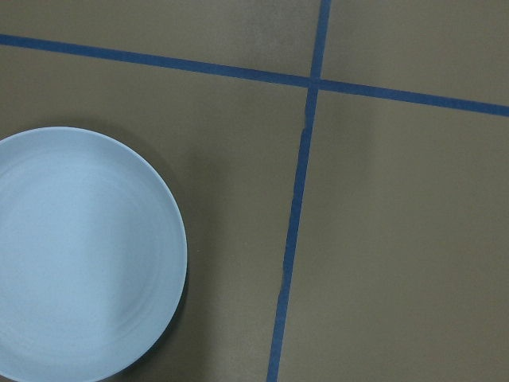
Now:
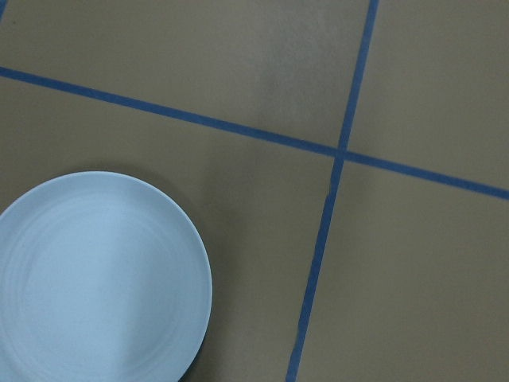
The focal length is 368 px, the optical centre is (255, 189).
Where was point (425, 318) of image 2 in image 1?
[415, 248]
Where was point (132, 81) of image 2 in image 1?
[79, 26]
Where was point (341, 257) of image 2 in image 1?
[323, 194]
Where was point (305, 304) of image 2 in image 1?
[288, 246]
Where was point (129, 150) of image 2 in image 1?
[85, 103]
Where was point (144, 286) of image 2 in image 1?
[119, 244]
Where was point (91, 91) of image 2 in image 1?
[37, 41]
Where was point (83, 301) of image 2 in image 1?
[59, 264]
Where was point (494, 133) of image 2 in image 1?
[481, 43]
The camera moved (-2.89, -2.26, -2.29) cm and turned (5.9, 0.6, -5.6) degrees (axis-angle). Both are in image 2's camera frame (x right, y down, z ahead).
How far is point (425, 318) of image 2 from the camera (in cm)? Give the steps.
In image 1: (415, 248)
Lens distortion: small
Corrected for the turn = (415, 248) rotated by (-5.9, -0.6, 5.6) degrees = (406, 303)
Disparity in x = 406 - 425 = -19 px
Pixels from centre = 406 - 255 = 151 px
Depth = (focal length * move right - pixels from centre * move ahead) / disparity = (368 * (-2.89) - 151 * (-2.29)) / (-19) = (-1063.52 - (-345.79)) / (-19) = -717.73 / (-19) = 37.8 cm
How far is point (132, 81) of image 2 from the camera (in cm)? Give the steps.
In image 1: (79, 26)
Lens distortion: small
Corrected for the turn = (79, 26) rotated by (-5.9, -0.6, 5.6) degrees = (96, 53)
Disparity in x = 96 - 132 = -36 px
Pixels from centre = 96 - 255 = -159 px
Depth = (focal length * move right - pixels from centre * move ahead) / disparity = (368 * (-2.89) - (-159) * (-2.29)) / (-36) = (-1063.52 - 364.11) / (-36) = -1427.63 / (-36) = 39.7 cm
